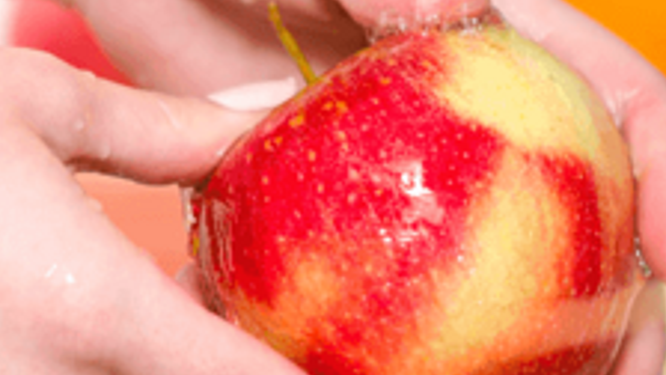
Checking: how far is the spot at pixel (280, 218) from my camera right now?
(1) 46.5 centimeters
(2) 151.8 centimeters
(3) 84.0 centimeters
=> (1) 46.5 centimeters
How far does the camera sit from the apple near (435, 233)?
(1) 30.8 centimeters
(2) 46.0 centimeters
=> (2) 46.0 centimeters
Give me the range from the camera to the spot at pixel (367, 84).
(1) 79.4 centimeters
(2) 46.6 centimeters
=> (2) 46.6 centimeters
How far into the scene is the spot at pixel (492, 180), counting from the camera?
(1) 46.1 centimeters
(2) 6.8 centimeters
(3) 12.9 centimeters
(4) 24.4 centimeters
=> (1) 46.1 centimeters
